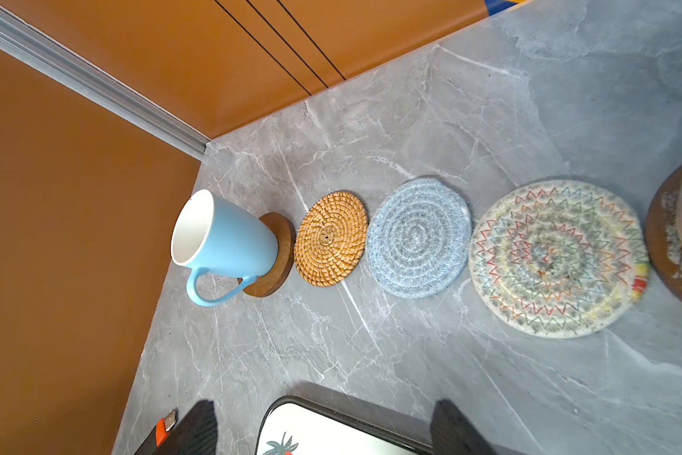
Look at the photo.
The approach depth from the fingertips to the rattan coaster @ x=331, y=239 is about 10.3 in.
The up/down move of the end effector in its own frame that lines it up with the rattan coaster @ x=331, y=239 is 3.2 in down.
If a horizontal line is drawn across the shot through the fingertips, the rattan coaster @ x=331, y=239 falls above it.
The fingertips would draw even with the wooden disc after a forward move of 11.4 in.
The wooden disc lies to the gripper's left.
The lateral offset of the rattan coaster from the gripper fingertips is 0.3 in right.
